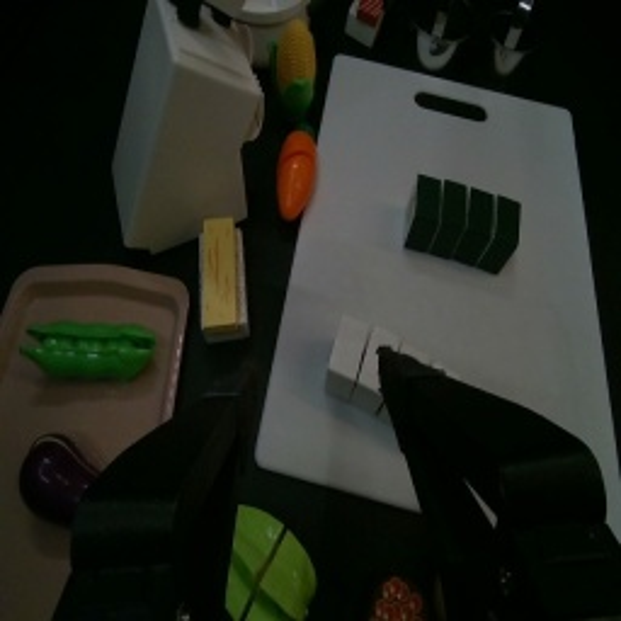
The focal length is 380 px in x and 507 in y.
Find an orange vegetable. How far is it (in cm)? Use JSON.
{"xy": [294, 175], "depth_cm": 35.0}
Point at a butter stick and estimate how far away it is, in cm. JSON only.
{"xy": [224, 275], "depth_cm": 31.1}
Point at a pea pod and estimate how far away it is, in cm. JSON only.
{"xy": [93, 348], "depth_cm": 29.6}
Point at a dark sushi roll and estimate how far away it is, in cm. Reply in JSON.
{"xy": [466, 219], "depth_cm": 32.5}
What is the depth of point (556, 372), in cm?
32.8
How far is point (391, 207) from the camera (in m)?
0.377
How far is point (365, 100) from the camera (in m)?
0.421
